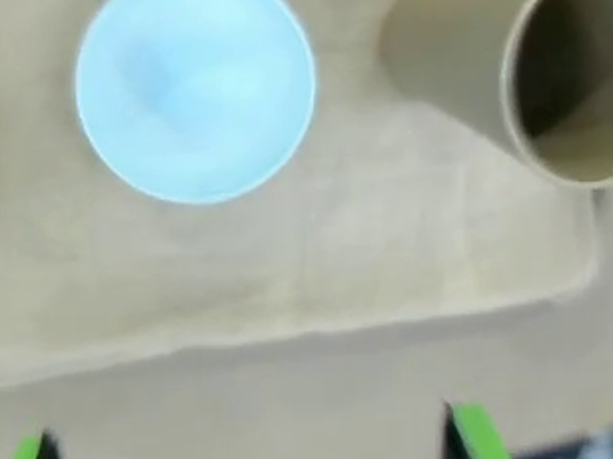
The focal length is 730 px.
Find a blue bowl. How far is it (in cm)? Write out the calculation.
Location: (194, 80)
Edges: (74, 83), (316, 83)
Apparent size = 316 − 74 = 242 px
Actual size ≈ 11.7 cm
Distance = focal length × actual size ÷ apparent size = 730 × 11.7 ÷ 242 = 35.3 cm
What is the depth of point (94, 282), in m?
0.408
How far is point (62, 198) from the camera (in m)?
0.397
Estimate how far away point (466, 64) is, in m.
0.268
